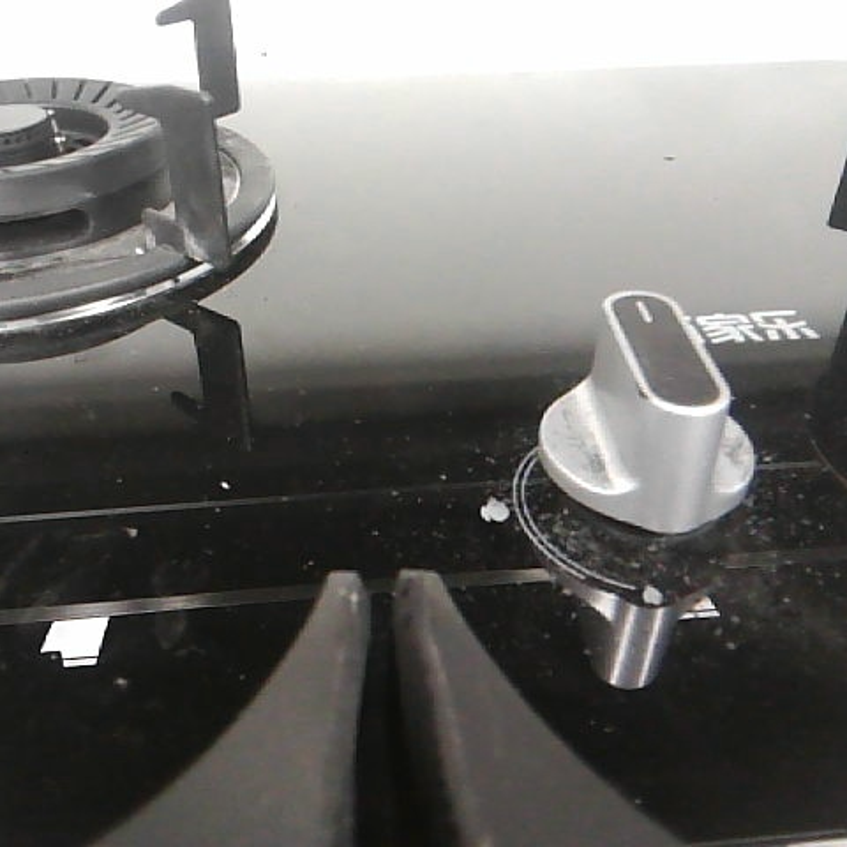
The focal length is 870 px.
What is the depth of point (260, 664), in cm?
15.6
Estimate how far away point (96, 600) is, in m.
0.17
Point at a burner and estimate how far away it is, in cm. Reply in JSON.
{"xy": [14, 210], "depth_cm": 26.6}
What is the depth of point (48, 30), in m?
0.52
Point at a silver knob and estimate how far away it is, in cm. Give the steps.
Location: (641, 442)
Edges: (612, 515), (703, 344)
Size in the image = √((703 − 612)² + (515 − 344)²) = 194 px
True size ≈ 3.8 cm
Distance from the camera = focal length × true size / size in the image = 870 × 3.8 / 194 = 17.0 cm
